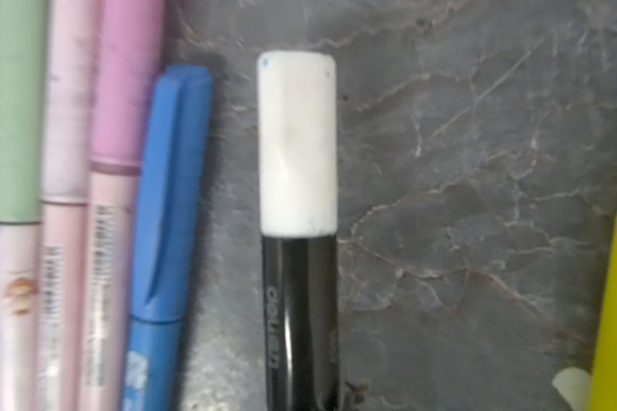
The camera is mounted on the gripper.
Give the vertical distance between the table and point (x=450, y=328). It's 0.0 inches up.
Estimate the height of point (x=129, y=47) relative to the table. It's 0.6 inches up.
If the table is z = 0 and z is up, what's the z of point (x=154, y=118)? It's 0.7 inches up.
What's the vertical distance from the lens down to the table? The camera is at 4.6 inches.
